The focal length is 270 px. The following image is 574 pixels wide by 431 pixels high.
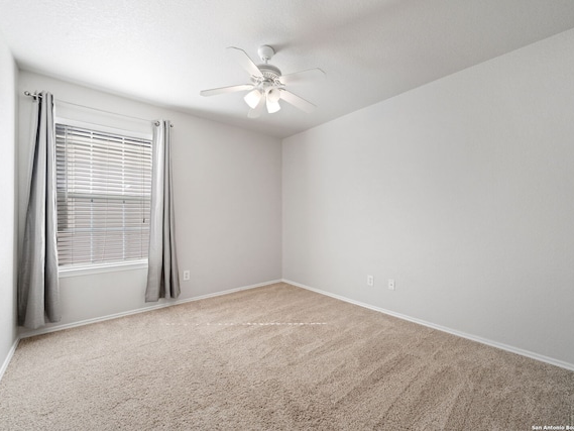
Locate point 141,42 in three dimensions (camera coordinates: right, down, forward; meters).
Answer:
(-1.11, -1.33, 2.15)

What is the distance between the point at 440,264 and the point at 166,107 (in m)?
3.59

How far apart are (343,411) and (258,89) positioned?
235 centimetres

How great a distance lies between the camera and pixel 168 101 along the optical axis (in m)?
3.25

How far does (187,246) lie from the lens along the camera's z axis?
363 cm

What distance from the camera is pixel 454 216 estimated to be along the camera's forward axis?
2.54 m

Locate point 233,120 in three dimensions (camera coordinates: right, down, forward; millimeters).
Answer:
(-736, -1317, 3829)

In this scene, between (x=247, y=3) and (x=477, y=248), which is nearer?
(x=247, y=3)

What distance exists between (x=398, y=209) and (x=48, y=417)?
3.18m

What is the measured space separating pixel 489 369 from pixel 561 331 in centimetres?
62

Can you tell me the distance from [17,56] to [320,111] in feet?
9.48

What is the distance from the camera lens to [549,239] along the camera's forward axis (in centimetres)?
201

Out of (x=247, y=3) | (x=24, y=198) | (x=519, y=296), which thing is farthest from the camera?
(x=24, y=198)

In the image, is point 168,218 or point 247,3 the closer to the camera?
point 247,3

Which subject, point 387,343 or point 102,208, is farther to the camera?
point 102,208

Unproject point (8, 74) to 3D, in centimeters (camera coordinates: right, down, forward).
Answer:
(-216, -110, 220)

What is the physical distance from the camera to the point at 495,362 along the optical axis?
6.63 ft

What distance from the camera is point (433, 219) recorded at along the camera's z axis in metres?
2.70

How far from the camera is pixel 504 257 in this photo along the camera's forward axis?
7.32 ft

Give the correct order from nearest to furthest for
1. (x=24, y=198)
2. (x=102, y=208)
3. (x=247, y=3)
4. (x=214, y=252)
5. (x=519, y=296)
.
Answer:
1. (x=247, y=3)
2. (x=519, y=296)
3. (x=24, y=198)
4. (x=102, y=208)
5. (x=214, y=252)

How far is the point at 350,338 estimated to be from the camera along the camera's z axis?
2.50 meters

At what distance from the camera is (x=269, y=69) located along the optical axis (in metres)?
2.07

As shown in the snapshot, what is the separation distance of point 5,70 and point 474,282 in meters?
4.15
